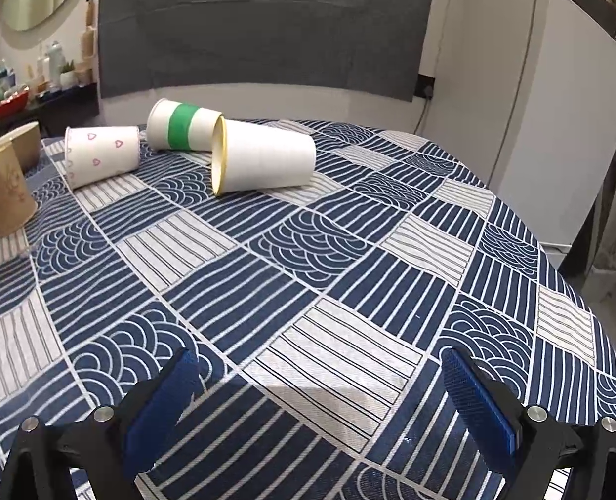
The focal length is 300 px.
The camera depth at the point at 157,423 is 0.072m.
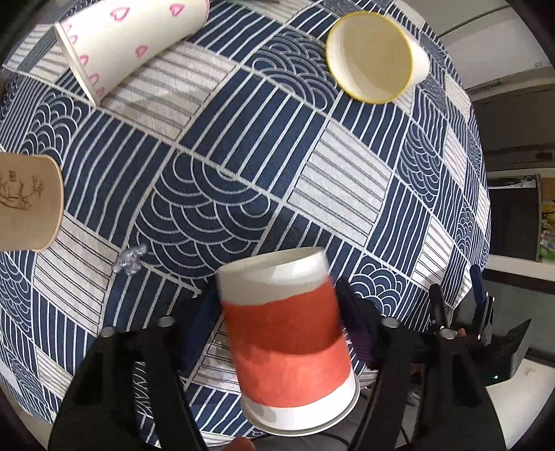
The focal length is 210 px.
The camera depth at the point at 142,265 is 0.109m.
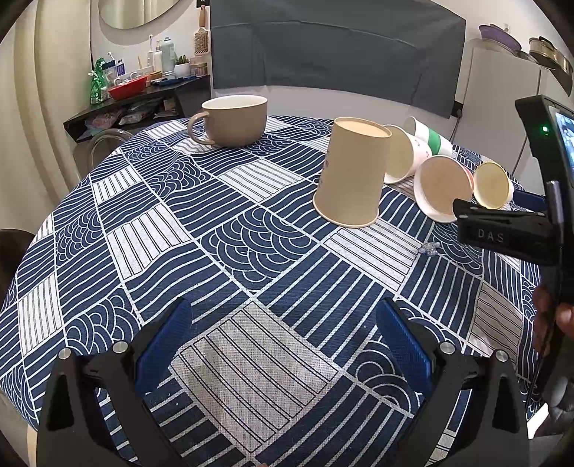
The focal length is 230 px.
The camera depth at the point at 361,346 is 0.128m.
